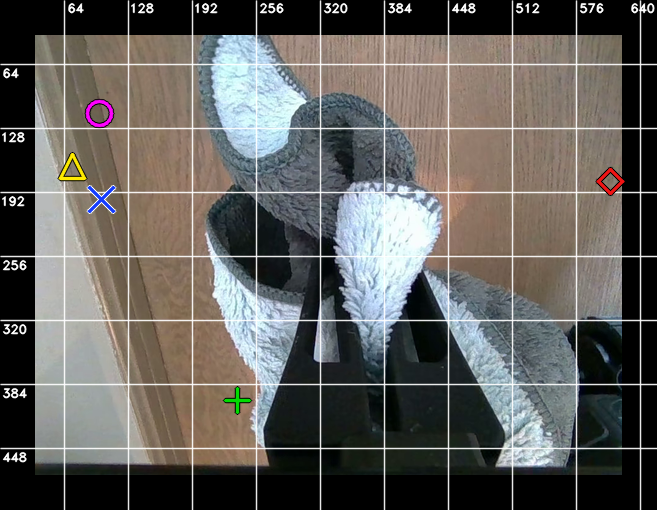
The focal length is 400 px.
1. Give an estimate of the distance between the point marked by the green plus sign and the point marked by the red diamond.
~570 mm
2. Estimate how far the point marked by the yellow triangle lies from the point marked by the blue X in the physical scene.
Approximately 46 mm.
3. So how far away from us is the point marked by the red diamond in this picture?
Around 460 mm.
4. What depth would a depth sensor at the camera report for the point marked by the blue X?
The camera is 424 mm from the point marked by the blue X.
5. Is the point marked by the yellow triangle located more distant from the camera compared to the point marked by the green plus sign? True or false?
false
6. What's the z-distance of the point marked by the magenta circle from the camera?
422 mm.
